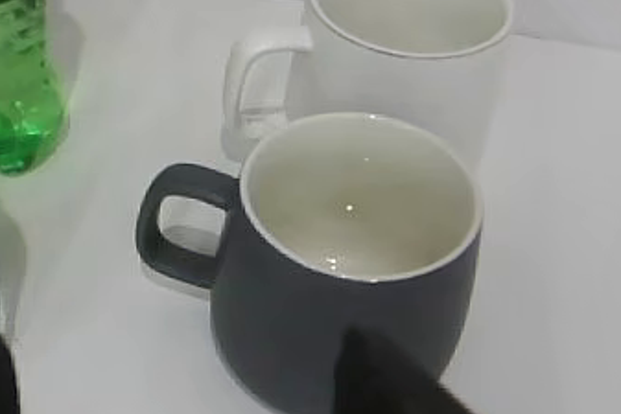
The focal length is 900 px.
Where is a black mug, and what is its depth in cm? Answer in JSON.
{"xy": [352, 229], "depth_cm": 32.7}
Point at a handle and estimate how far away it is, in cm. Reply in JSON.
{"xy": [183, 181], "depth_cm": 31.1}
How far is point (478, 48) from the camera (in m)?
0.332
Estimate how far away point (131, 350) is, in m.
0.337
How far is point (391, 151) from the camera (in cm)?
31.1
